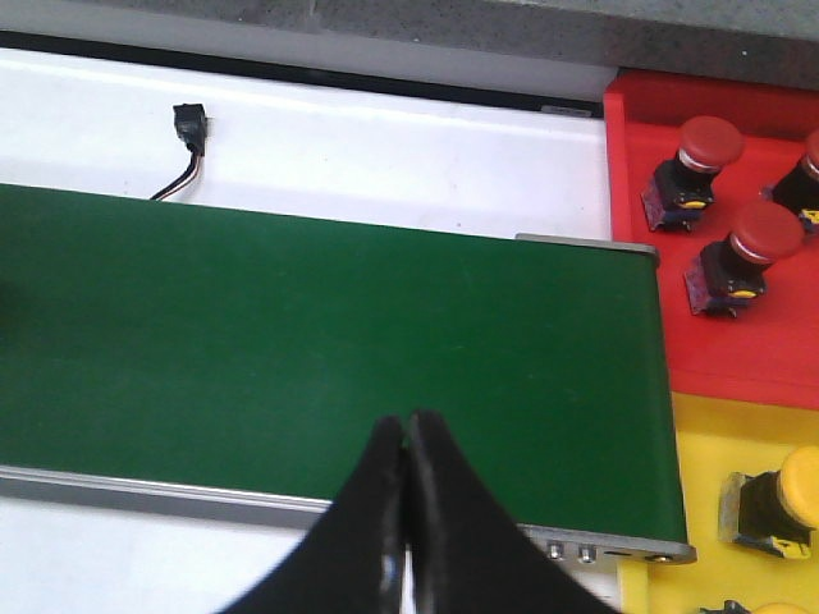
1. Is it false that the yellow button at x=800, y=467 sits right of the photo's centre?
no
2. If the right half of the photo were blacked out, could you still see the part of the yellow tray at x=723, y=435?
no
